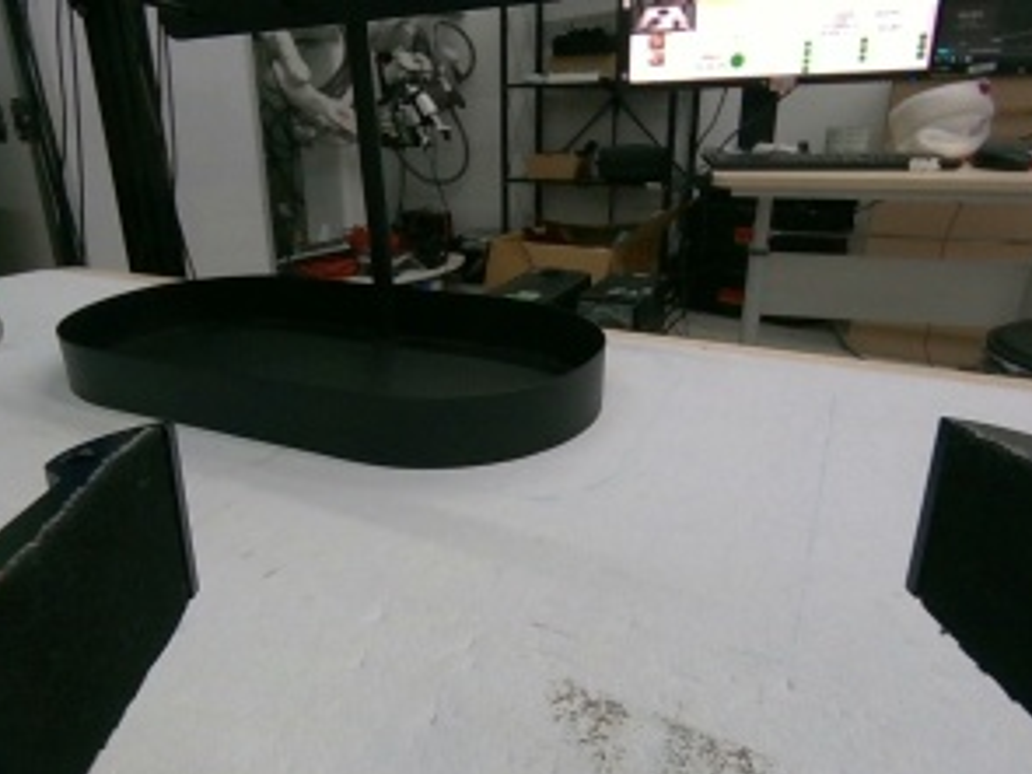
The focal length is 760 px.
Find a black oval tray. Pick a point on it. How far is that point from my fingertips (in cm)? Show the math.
Where the fingertips would meet: at (529, 463), depth ≈ 11.2 cm
Black oval tray: at (400, 376), depth ≈ 39.5 cm
Forward = object depth − fingertip depth = 39.5 − 11.2 = 28.3 cm
Right of the fingertips ≈ -4.4 cm
Down from the fingertips ≈ -2.8 cm
Straight-line distance = √(forward² + right² + down²) = √(28.3² + (-4.4)² + (-2.8)²) = 28.8 cm
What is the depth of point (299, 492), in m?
0.284
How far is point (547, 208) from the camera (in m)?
3.414
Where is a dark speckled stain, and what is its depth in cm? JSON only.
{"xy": [645, 751], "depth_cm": 16.8}
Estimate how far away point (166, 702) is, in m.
0.184
